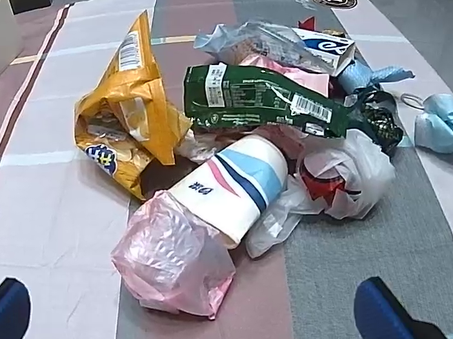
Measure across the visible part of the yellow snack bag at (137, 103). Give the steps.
Physical span ≈ 8.1 cm
Edge pixels: (100, 77), (184, 137)
Span in pixels = √((184 − 100)² + (137 − 77)²) = 103 px
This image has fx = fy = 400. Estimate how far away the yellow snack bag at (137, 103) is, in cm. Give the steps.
Depth = focal length × physical span ÷ span in pixels = 400 × 8.1 ÷ 103 = 31.5 cm
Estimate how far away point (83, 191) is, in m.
0.35
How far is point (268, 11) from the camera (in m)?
0.56
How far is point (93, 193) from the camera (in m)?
0.35
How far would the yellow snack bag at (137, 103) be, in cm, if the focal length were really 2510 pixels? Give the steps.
Depth = focal length × physical span ÷ span in pixels = 2510 × 8.1 ÷ 103 = 197.4 cm
